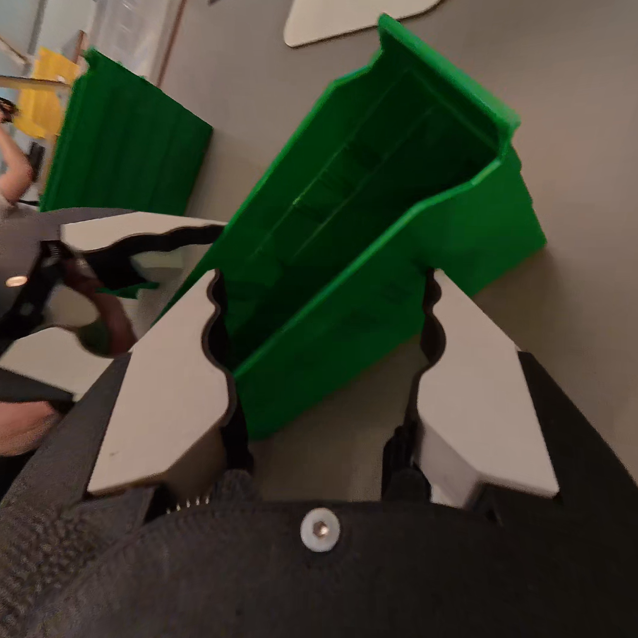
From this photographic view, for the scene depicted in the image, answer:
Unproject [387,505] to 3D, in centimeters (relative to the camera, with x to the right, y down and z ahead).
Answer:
(1.1, 2.9, 5.4)

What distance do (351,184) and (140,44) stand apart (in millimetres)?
816

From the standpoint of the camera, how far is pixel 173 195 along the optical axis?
0.485 m

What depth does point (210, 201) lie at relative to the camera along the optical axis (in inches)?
17.86

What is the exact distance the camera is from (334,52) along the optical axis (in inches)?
12.38

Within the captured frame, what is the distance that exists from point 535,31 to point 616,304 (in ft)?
0.565

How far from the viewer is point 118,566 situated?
0.158 feet

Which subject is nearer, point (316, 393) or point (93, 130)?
point (316, 393)

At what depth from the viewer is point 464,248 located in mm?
143

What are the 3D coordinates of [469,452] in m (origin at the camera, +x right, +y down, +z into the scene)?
(0.029, 0.025, 0.065)

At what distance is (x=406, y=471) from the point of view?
0.203 ft

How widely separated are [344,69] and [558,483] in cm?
36.1

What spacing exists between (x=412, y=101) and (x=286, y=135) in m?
0.221

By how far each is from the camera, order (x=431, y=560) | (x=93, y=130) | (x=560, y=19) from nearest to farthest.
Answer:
1. (x=431, y=560)
2. (x=560, y=19)
3. (x=93, y=130)

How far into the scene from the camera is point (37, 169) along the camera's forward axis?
69.02 inches

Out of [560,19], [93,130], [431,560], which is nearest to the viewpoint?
[431,560]

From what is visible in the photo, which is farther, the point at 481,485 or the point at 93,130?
the point at 93,130

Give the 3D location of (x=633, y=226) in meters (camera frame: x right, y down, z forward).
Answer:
(0.150, -0.045, 0.153)

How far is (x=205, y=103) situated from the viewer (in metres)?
0.511

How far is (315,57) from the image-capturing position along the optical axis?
1.100ft

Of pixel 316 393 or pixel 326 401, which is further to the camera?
pixel 326 401

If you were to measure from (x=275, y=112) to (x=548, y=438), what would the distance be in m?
0.414

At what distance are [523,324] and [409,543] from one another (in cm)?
16.7
